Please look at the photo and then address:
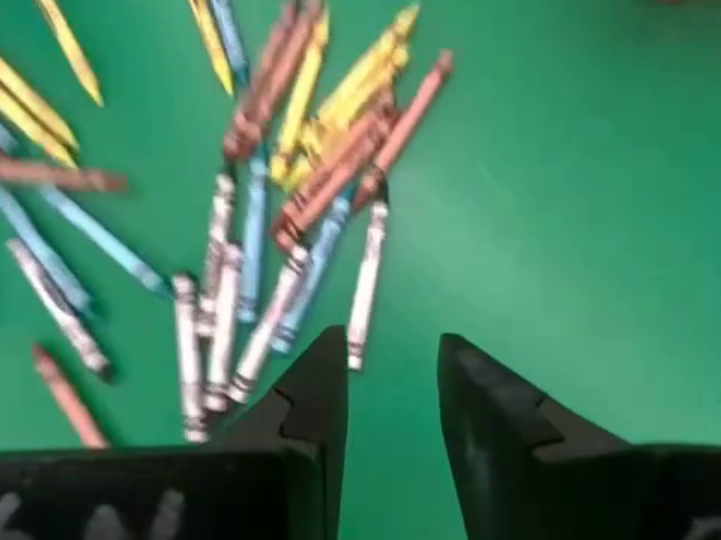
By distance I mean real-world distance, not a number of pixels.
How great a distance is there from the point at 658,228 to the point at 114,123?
292mm

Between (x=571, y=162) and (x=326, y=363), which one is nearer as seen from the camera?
(x=326, y=363)

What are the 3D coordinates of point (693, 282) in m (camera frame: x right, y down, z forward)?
(0.159, 0.006, 0.237)

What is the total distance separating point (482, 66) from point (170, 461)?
27.8 cm

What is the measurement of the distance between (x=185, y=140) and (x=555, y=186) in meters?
0.198

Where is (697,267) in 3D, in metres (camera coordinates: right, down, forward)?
(0.162, -0.001, 0.238)

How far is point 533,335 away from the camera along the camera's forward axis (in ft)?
0.791

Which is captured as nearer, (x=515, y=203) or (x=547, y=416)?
(x=547, y=416)

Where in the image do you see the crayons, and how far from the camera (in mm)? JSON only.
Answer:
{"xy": [256, 230], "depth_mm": 256}

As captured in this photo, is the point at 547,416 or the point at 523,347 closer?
the point at 547,416

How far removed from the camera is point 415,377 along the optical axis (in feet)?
0.801

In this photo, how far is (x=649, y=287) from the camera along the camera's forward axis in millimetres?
239

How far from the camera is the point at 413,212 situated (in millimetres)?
259

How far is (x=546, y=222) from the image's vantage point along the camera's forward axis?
0.250m

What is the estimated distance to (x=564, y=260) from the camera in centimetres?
24.6

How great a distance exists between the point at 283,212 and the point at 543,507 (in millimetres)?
212

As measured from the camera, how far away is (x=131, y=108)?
26.8 cm

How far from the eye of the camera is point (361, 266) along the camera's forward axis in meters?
0.256
